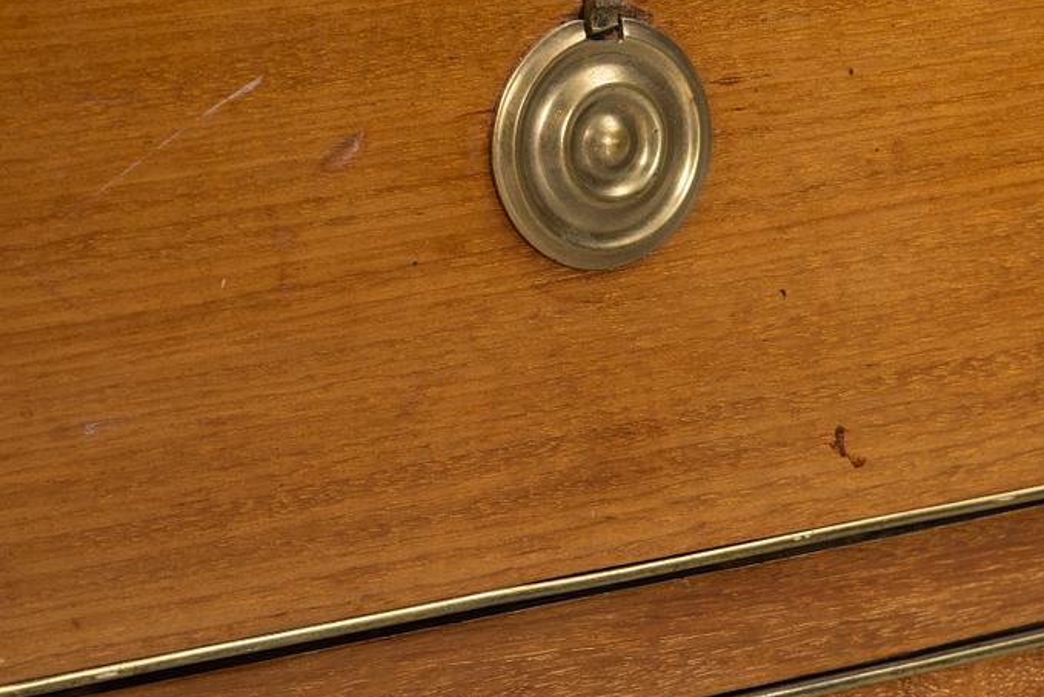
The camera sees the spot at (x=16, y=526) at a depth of 41 cm.
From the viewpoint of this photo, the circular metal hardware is 43 cm away.
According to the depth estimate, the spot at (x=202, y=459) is 41 cm from the camera.
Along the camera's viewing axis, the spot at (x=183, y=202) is 41 cm out.
